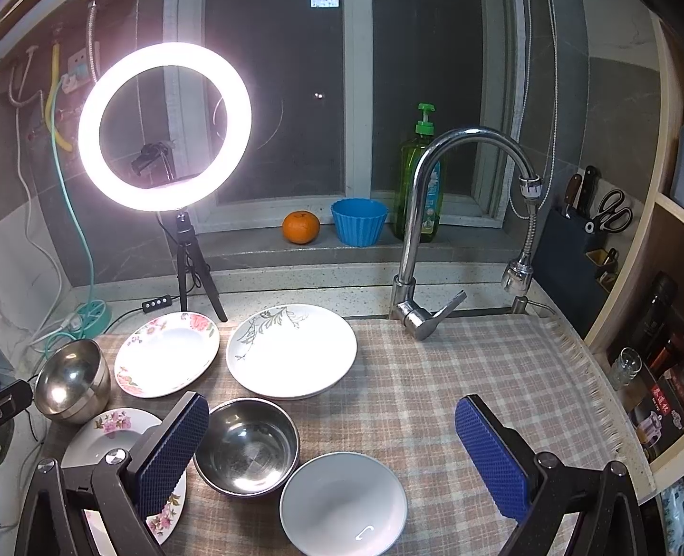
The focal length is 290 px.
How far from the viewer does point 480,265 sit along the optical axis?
2.023 ft

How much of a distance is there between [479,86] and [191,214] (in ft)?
2.489

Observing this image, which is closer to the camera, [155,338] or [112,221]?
[155,338]

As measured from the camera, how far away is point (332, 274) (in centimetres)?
59.3

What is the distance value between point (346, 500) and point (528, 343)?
15.67 inches

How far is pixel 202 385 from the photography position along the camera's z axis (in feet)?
1.161

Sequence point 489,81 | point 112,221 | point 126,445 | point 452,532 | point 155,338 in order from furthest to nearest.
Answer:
point 489,81 → point 112,221 → point 155,338 → point 126,445 → point 452,532

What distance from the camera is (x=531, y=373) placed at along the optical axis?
0.377m

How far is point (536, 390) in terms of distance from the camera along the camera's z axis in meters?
0.350

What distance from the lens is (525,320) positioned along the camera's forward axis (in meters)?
0.485

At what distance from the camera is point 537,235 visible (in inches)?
23.29

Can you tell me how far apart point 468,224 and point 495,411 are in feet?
1.631

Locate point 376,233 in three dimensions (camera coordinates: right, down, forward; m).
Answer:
(0.067, -0.088, 0.572)

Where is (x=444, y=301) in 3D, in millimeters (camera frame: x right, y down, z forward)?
(212, 45, 579)

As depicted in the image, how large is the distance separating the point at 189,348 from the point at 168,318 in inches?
2.95

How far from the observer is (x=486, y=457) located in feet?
0.249

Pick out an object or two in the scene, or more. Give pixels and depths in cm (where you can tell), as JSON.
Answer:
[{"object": "soap bottle", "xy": [431, 195]}, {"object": "tap", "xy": [407, 263], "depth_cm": 42.5}, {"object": "white bowl", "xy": [344, 508], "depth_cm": 22.3}, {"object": "blue cup", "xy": [358, 221], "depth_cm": 53.5}, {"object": "grey-leaf plate", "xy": [292, 351], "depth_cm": 41.8}, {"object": "large steel bowl", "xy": [74, 382]}]

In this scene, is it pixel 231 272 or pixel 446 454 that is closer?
pixel 446 454
